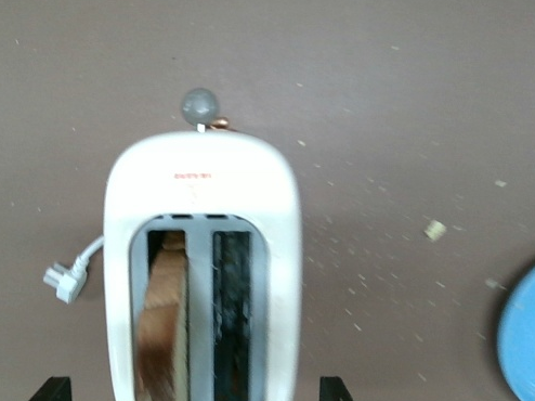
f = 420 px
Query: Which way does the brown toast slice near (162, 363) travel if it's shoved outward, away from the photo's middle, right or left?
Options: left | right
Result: left
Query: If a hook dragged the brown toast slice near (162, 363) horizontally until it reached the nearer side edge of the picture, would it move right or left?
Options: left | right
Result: left
